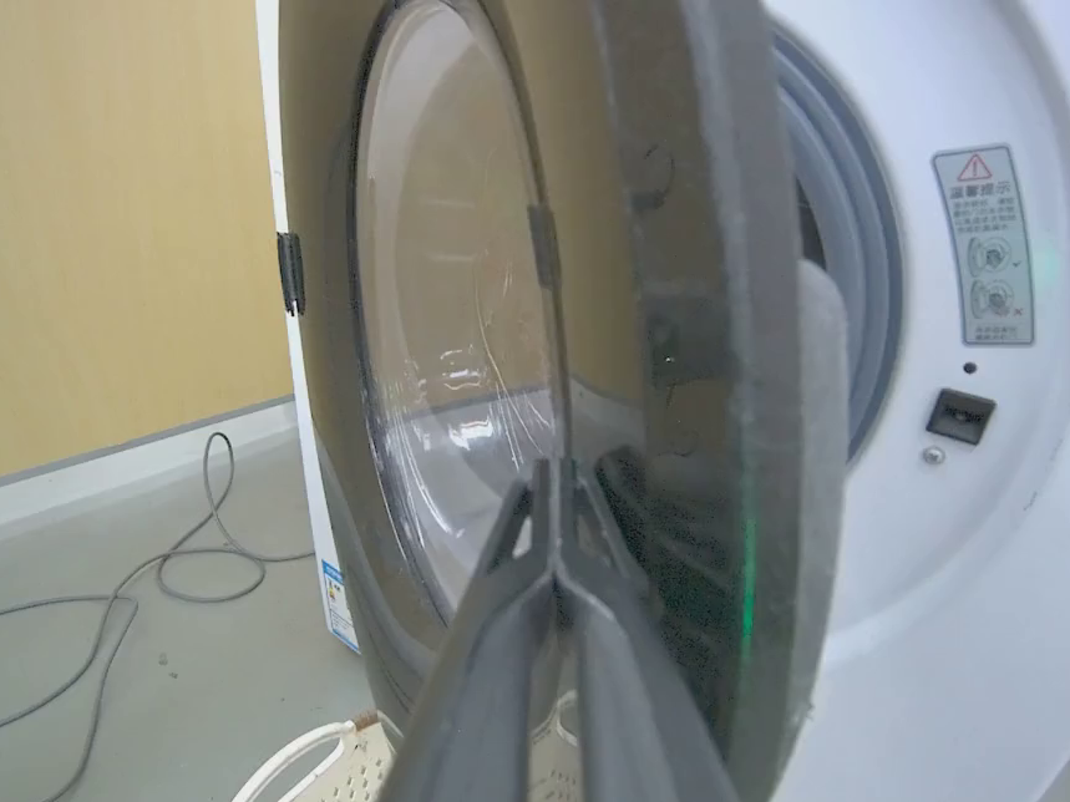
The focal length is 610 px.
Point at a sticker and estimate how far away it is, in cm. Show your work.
Position in the image: (975, 172)
Edge pixels: (972, 150), (1005, 344)
Size in the image = √((1005 − 972)² + (344 − 150)²) = 197 px
True size ≈ 8.1 cm
Distance = focal length × true size / size in the image = 610 × 8.1 / 197 = 25.1 cm
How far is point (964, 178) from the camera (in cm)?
24.3
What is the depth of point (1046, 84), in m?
0.21
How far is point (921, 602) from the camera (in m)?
0.30
